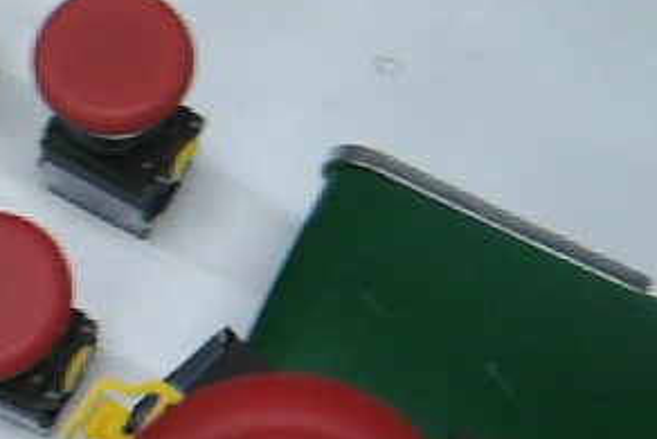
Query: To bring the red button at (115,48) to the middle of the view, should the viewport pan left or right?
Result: left
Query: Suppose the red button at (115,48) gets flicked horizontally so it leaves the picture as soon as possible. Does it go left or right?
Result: left
